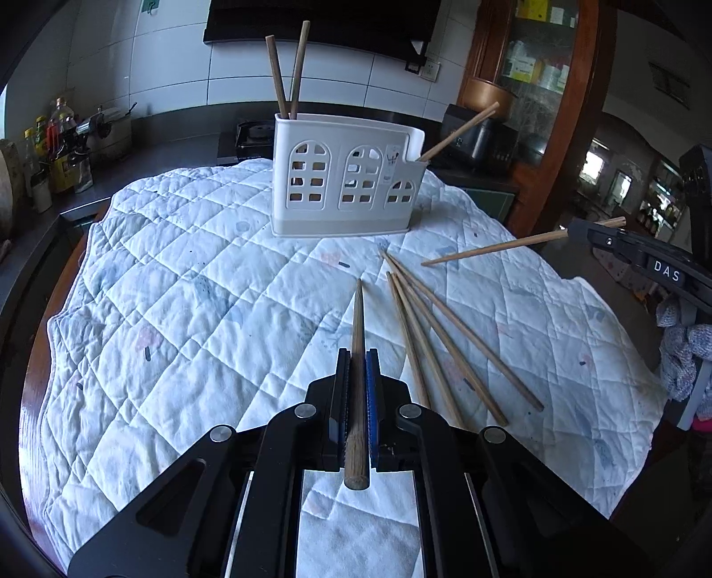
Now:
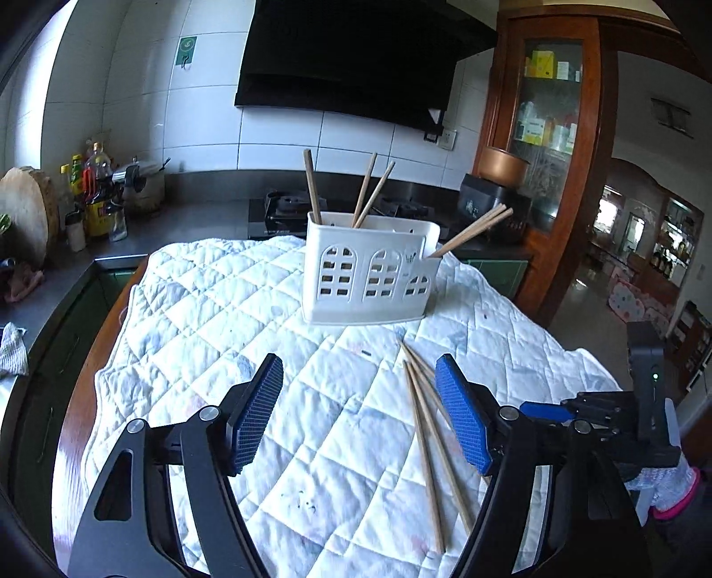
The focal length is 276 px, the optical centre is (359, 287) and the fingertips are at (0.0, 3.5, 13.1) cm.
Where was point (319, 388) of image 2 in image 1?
[289, 304]
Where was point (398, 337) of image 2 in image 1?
[381, 248]
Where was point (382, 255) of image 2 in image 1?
[359, 153]
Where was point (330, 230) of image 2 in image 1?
[299, 125]
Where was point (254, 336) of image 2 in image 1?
[216, 254]
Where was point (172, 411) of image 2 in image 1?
[122, 347]
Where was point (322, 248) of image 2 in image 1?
[291, 146]
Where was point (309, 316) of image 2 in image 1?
[278, 228]
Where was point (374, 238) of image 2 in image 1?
[350, 133]
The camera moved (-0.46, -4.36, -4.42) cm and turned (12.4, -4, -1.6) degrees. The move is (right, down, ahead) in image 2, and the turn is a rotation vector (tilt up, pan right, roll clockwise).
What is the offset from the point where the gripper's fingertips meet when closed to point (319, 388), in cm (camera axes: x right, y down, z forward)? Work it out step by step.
Match in image 1: (289, 304)
Lens distortion: too large to triangulate
Depth by eye ~ 28.5 cm
Right of the camera ~ -4.3 cm
Down from the camera ~ 11.1 cm
Offset = (right, down, depth) - fingertips = (-4.3, 11.1, 28.5) - (0.0, 3.5, 13.1) = (-4.3, 7.6, 15.4) cm
Would the fingertips close on that exact spot? no
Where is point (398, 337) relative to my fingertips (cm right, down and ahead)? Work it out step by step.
Match in image 1: (381, 248)
Lens distortion: small
Corrected for the turn = (381, 248) rotated by (-12.4, 4, 1.6) degrees = (401, 309)
Parallax in y = 309 - 337 = -28 px
Pixels from centre = 309 - 287 = 22 px
Depth = (focal length * move down - pixels from centre * move ahead) / parallax = (276 * (-4.36) - 22 * (-4.42)) / (-28) = (-1203.36 - (-97.24)) / (-28) = -1106.12 / (-28) = 39.5 cm
Right of the camera ~ 5.8 cm
Down from the camera ~ 7.2 cm
Offset = (right, down, depth) - fingertips = (5.8, 7.2, 39.5) - (0.0, 3.5, 13.1) = (5.8, 3.7, 26.4) cm
Would the fingertips close on that exact spot? no
